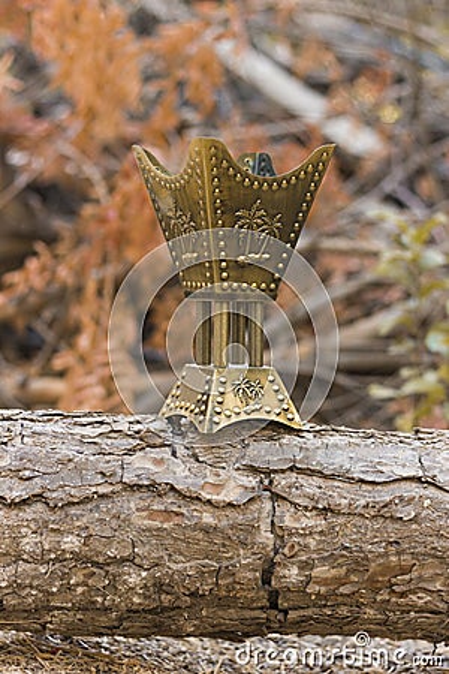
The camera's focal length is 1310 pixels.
What's the distance to the brass metal ornament from the camera position?
=> That's 89.2 centimetres.
How far does the flared crown top lie from the point of view of this shot?
=> Roughly 88.0 centimetres from the viewpoint.
Find the depth of the decorative metal base.
=> Estimated at 88.3 centimetres.
